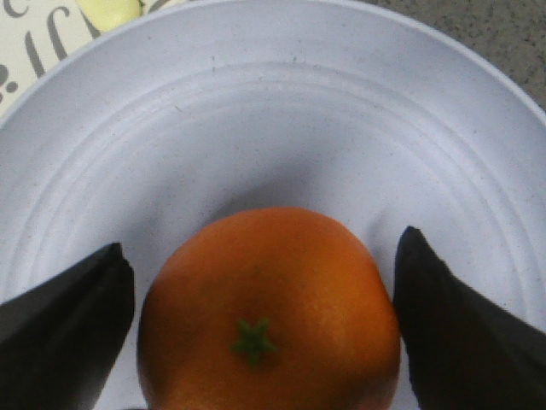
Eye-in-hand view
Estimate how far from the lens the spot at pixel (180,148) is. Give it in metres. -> 0.165m
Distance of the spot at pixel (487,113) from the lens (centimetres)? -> 14.7cm
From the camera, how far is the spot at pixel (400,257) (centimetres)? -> 11.0cm
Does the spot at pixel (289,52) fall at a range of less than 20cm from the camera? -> yes
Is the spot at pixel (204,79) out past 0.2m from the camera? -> no
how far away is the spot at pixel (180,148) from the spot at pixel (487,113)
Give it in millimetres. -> 113mm
